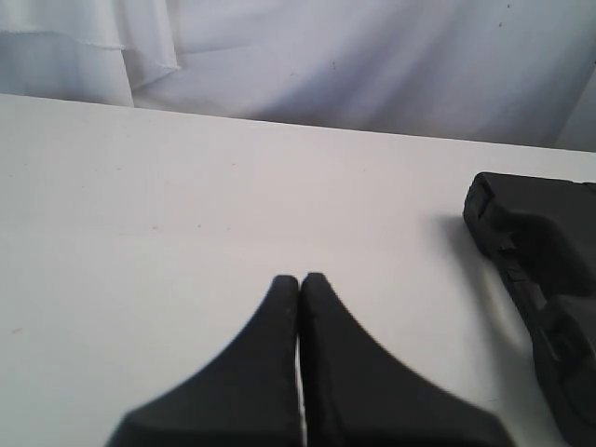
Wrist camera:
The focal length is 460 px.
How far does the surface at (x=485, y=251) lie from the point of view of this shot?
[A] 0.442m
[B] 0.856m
[A]
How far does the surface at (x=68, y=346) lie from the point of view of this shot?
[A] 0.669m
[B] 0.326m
[B]
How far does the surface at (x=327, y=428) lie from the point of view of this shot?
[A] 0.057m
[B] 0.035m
[A]
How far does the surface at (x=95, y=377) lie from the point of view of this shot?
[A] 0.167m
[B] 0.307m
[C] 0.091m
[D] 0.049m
[B]
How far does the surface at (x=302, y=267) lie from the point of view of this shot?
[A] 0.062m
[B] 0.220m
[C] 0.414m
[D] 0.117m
[C]
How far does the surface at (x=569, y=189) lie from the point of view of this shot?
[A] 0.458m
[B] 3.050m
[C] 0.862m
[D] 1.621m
[A]
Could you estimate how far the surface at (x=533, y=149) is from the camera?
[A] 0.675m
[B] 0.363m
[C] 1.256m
[A]
